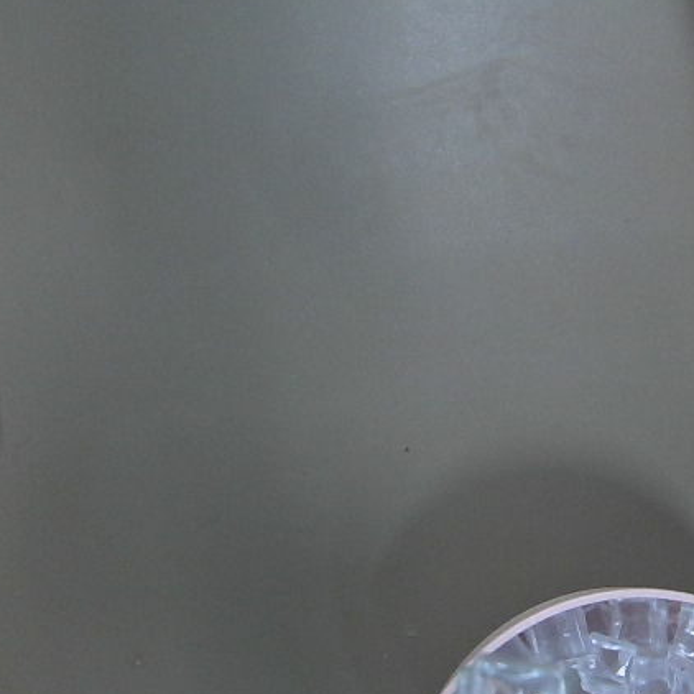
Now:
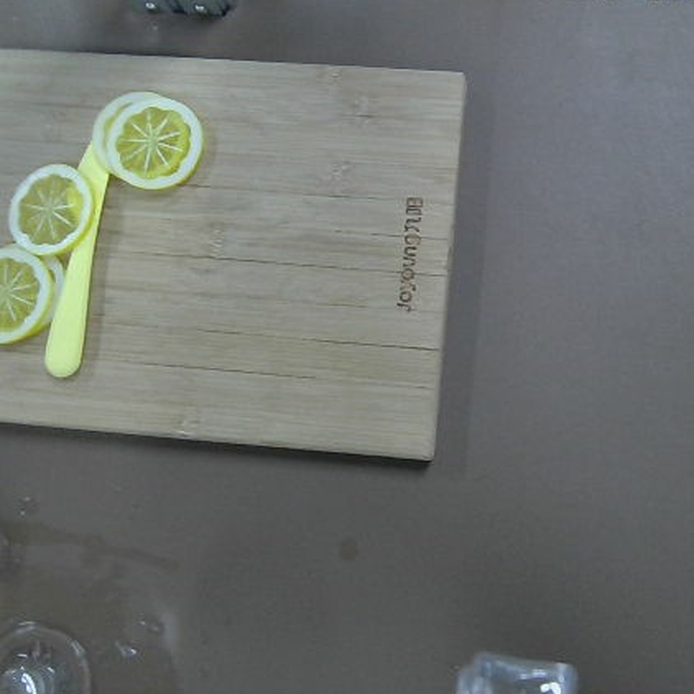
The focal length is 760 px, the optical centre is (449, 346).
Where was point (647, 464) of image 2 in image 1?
[204, 387]
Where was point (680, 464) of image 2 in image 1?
[239, 379]
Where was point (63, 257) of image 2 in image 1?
out of view
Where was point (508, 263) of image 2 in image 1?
[14, 197]
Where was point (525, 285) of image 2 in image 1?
[37, 217]
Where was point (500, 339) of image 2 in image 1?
[19, 284]
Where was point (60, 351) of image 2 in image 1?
out of view
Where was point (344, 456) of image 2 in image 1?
out of view
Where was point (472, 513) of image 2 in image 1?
[20, 483]
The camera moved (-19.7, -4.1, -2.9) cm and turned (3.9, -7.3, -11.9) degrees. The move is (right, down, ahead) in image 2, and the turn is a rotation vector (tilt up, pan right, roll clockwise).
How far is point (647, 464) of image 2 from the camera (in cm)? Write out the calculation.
Match in image 1: (204, 387)
Lens distortion: small
With the camera's turn undone = (204, 387) rotated by (-3.9, 7.3, 11.9) degrees = (298, 396)
Parallax in x = 298 - 647 = -349 px
Pixels from centre = 298 - 449 = -151 px
Depth = (focal length · move right - pixels from centre · move ahead) / parallax = (760 · (-19.7) - (-151) · (-2.9)) / (-349) = (-14972 - 437.9) / (-349) = -15409.9 / (-349) = 44.2 cm
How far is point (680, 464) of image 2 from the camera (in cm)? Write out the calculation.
Match in image 1: (239, 379)
Lens distortion: small
With the camera's turn undone = (239, 379) rotated by (-3.9, 7.3, 11.9) degrees = (332, 396)
Parallax in x = 332 - 680 = -348 px
Pixels from centre = 332 - 449 = -117 px
Depth = (focal length · move right - pixels from centre · move ahead) / parallax = (760 · (-19.7) - (-117) · (-2.9)) / (-348) = (-14972 - 339.3) / (-348) = -15311.3 / (-348) = 44.0 cm
